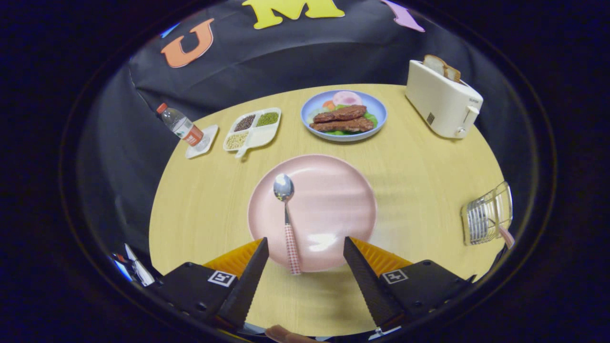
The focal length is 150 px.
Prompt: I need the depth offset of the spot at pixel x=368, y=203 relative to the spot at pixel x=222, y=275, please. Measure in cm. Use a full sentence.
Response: The camera's distance to the spot at pixel x=368, y=203 is greater than its distance to the spot at pixel x=222, y=275 by 15.6 centimeters.

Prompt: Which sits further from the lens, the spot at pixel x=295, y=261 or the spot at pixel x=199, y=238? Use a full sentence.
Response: Seen from the camera, of the spot at pixel x=199, y=238 and the spot at pixel x=295, y=261 the further one is the spot at pixel x=199, y=238.

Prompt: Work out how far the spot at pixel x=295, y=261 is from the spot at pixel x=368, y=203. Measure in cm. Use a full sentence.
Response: A straight line from the spot at pixel x=295, y=261 to the spot at pixel x=368, y=203 would be 14.2 centimeters long.

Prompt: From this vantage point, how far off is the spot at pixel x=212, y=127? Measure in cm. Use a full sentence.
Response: Relative to the camera, the spot at pixel x=212, y=127 sits at a depth of 42.6 centimeters.

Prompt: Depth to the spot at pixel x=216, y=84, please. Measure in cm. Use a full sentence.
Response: From the lens, the spot at pixel x=216, y=84 is about 45.8 centimeters away.

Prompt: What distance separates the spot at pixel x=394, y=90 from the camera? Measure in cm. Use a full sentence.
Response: From the lens, the spot at pixel x=394, y=90 is about 39.8 centimeters away.

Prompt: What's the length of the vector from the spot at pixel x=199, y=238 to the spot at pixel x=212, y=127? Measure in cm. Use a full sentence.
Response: The distance of the spot at pixel x=199, y=238 from the spot at pixel x=212, y=127 is about 40.3 centimeters.

